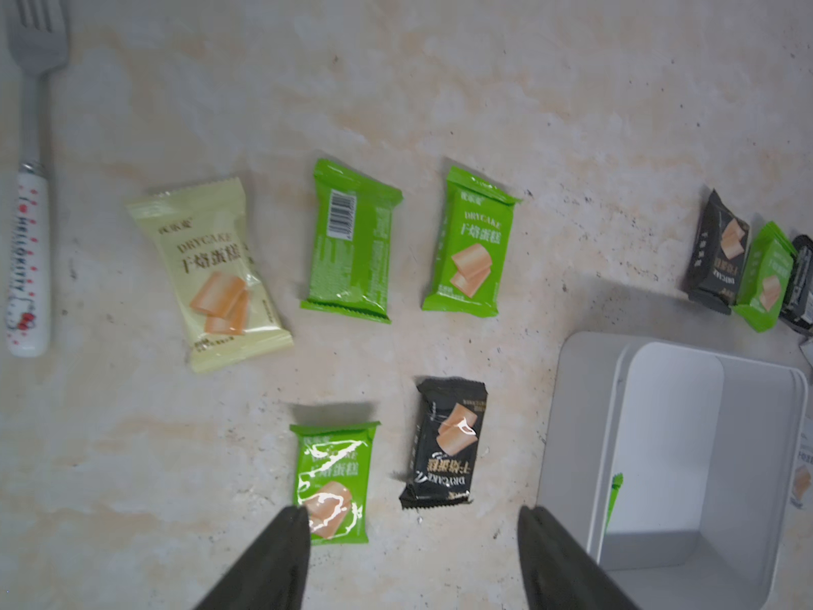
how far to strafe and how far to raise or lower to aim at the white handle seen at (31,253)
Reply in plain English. Adjust 176 mm left and 38 mm up.
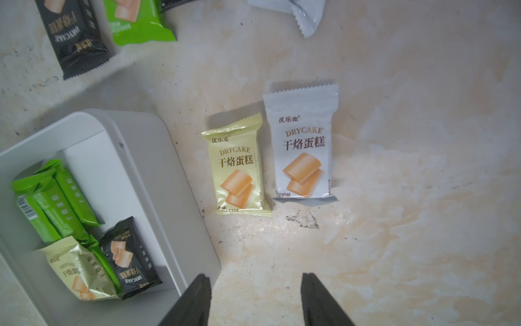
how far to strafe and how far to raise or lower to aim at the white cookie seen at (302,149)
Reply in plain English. Adjust 34 mm right and 38 mm up.
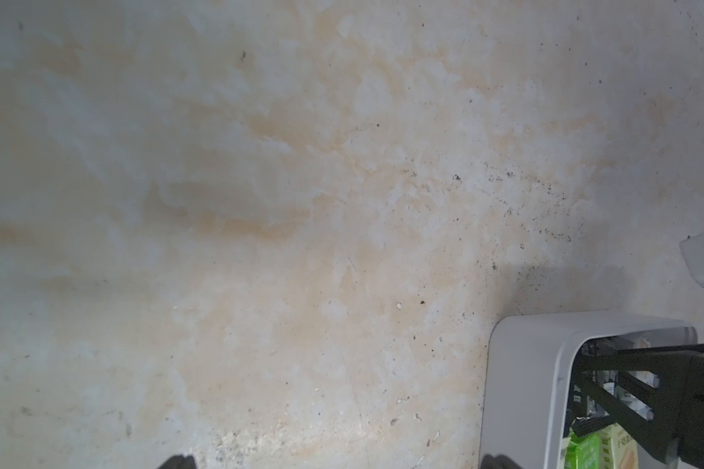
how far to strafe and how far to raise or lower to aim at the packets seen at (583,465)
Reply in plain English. Adjust 215 mm right and 153 mm down.
